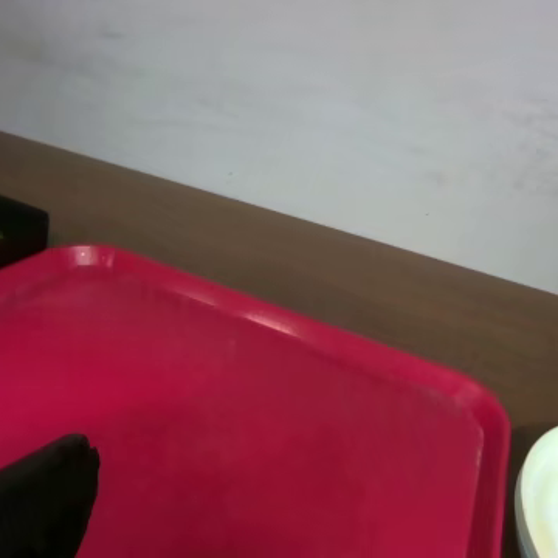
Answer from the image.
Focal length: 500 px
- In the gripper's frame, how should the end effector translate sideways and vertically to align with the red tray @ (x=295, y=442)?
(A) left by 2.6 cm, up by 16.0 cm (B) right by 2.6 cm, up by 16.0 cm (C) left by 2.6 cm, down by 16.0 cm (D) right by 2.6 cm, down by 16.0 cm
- C
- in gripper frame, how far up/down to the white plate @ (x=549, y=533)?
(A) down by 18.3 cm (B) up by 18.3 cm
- A
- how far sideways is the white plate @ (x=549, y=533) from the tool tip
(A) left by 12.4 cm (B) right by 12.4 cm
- B
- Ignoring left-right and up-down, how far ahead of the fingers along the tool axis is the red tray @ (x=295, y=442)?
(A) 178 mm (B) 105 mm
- A
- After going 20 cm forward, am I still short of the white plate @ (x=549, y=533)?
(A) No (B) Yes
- A
